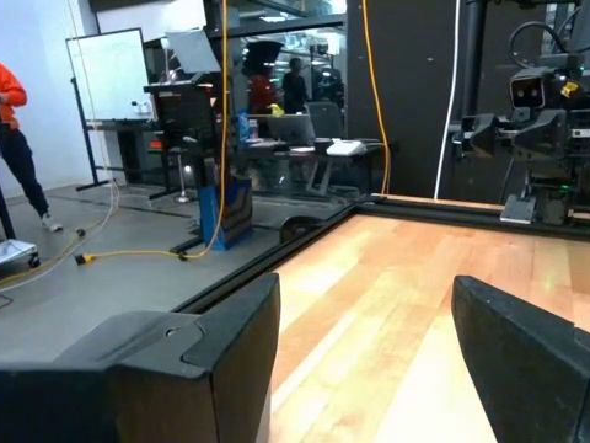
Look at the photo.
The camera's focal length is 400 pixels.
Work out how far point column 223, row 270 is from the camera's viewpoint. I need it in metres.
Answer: About 2.64m from the camera.
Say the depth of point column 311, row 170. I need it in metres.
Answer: Somewhere near 3.24m.
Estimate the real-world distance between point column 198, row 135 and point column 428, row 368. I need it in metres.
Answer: That's roughly 2.36m.
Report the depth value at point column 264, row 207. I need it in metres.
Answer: It's 3.82m away.
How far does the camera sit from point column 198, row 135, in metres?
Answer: It's 2.51m away.
